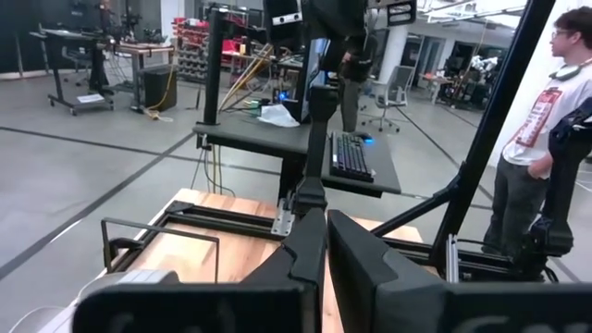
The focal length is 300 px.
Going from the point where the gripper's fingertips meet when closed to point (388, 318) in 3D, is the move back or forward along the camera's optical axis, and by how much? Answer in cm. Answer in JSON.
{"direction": "back", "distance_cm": 5.7}

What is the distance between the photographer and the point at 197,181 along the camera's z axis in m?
2.635

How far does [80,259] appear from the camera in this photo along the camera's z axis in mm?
1726

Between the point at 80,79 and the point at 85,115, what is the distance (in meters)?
1.184

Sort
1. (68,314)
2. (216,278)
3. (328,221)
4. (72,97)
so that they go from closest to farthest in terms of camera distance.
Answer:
(328,221) → (68,314) → (216,278) → (72,97)

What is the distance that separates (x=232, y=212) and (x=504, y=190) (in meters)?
1.974

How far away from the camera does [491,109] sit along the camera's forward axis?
0.633m

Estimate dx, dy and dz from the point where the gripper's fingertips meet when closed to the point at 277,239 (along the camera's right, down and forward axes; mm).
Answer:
(-68, 166, 685)

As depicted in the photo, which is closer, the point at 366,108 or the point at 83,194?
the point at 83,194

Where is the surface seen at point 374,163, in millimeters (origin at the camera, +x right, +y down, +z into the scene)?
(309, -25, 1229)

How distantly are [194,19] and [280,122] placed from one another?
3897mm

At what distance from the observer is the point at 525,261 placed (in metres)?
0.745

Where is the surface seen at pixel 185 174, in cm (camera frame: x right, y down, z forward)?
(-105.5, 4.6, 278.7)

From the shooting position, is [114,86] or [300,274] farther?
[114,86]

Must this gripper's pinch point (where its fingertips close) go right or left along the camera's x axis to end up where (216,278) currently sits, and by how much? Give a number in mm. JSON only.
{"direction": "left", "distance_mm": 187}

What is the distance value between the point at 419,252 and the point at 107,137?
11.488ft

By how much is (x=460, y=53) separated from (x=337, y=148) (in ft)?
14.433

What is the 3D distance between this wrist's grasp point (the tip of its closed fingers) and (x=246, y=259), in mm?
654

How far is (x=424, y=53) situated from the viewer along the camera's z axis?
469.6 cm

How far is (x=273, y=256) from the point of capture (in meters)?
0.069

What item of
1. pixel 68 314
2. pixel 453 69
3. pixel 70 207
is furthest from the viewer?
pixel 453 69

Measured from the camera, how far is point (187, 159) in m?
3.064

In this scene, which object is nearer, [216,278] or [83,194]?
[216,278]

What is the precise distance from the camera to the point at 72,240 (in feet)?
6.067

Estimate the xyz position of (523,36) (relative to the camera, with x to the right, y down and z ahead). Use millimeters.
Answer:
(436, -258, 576)

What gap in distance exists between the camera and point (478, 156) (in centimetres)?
67.0

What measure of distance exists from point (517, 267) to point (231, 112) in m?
1.132
